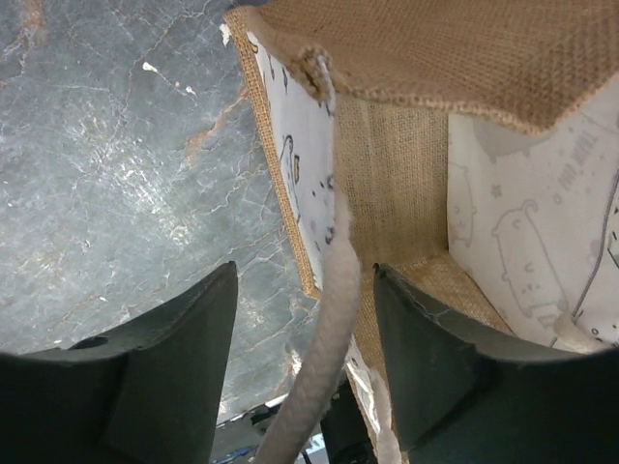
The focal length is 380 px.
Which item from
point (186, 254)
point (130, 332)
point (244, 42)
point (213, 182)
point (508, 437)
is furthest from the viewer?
point (186, 254)

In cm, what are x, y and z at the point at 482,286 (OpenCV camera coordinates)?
(12.3, 3.8, 26.7)

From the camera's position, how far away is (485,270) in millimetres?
261

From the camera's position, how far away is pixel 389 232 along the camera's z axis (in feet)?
0.996

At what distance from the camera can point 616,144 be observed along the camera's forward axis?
14.7cm

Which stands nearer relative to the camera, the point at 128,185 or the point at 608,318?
the point at 608,318

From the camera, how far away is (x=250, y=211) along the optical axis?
0.274 metres

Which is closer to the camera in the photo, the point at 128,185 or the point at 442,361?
the point at 442,361

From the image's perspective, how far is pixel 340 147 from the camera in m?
0.259

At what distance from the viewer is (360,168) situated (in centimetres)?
26.9

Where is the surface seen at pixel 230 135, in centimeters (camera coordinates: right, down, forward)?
(-5.0, -6.2, 24.1)

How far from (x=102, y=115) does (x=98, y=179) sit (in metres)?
0.042

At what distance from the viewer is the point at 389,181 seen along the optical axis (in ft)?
0.915

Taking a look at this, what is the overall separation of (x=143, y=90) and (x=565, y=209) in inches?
9.30

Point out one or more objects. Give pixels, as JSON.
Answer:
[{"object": "cream rope handle", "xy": [329, 310]}]

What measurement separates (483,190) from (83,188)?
0.261 meters

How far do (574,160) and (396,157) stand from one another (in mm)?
117

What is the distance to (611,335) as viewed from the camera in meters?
0.176
